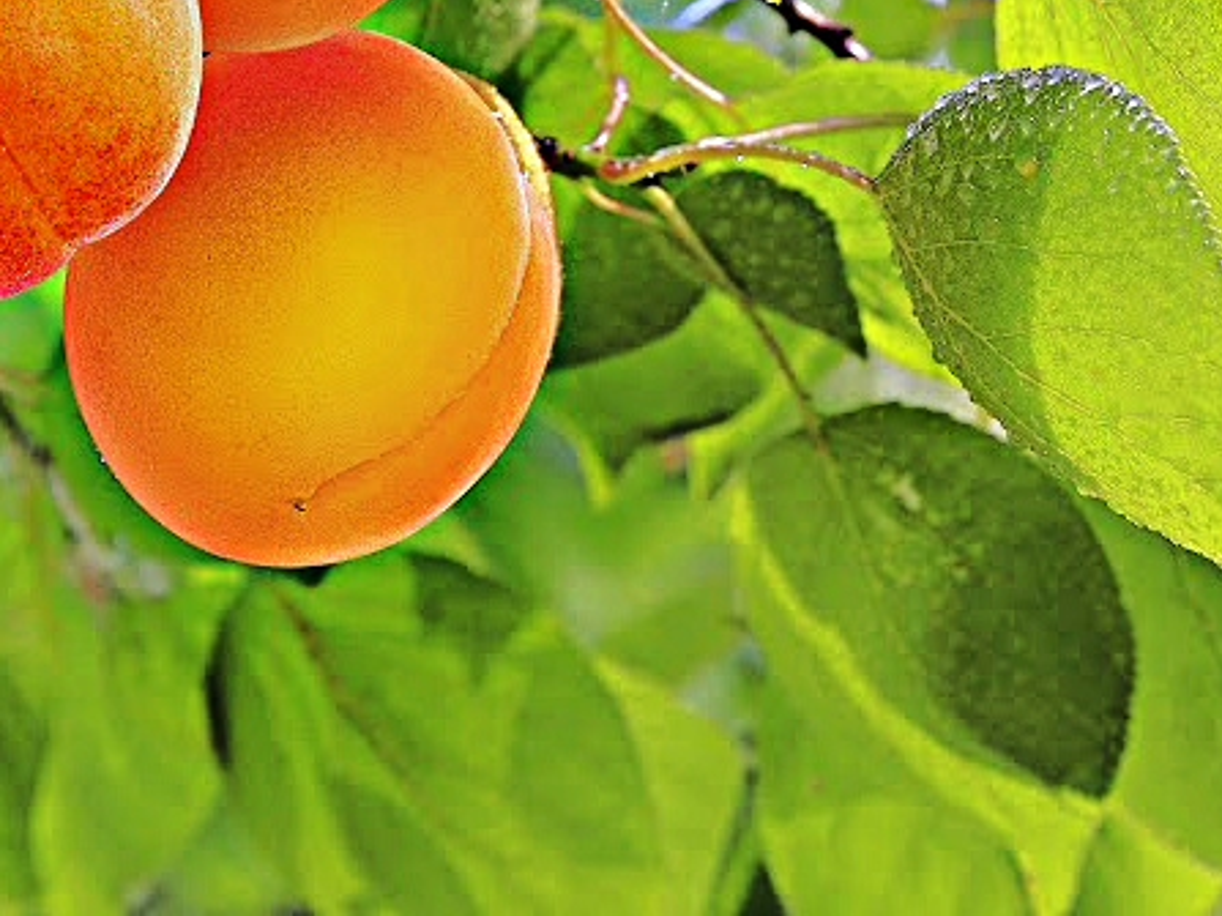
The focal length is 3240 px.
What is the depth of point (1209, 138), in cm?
31.3
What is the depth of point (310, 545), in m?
0.305
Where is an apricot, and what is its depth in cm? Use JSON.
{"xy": [315, 307], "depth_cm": 29.5}
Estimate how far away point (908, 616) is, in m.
0.364
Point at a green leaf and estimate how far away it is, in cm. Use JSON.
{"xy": [1094, 304], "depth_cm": 29.2}
